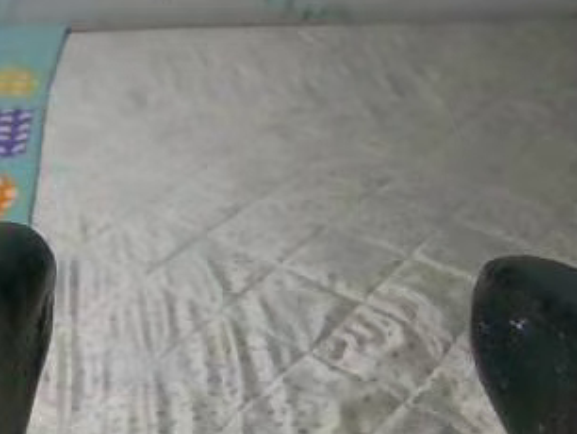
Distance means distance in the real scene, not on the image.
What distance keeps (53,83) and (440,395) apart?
2.407ft

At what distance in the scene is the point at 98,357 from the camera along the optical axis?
0.641 m

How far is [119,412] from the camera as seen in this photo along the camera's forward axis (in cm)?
59.2

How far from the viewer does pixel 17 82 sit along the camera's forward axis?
3.550 ft

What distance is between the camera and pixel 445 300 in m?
0.739

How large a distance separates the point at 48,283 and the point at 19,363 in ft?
0.046

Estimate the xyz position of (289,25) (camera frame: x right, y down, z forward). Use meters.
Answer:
(0.001, -0.340, 1.381)

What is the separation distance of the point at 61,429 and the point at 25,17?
909 mm

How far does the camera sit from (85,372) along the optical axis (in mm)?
625

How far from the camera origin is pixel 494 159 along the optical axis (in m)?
0.984

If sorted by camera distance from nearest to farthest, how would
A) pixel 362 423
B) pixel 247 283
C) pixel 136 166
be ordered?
pixel 362 423 → pixel 247 283 → pixel 136 166

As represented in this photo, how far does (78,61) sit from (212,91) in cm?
23.3

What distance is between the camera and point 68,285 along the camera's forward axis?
71.8 centimetres

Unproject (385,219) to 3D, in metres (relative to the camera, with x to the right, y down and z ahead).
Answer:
(0.105, 0.004, 0.849)

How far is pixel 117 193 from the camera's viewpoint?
0.860 metres

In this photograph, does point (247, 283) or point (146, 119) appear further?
point (146, 119)

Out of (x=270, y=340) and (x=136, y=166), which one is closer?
(x=270, y=340)

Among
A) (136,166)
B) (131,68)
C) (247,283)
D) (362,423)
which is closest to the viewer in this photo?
(362,423)

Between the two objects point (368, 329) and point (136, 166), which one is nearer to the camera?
point (368, 329)

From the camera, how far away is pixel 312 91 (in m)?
1.126

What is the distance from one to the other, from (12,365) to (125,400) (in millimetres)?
545

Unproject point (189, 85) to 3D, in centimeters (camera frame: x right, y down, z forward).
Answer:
(-14.4, -19.0, 111.5)

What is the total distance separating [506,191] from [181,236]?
0.385m
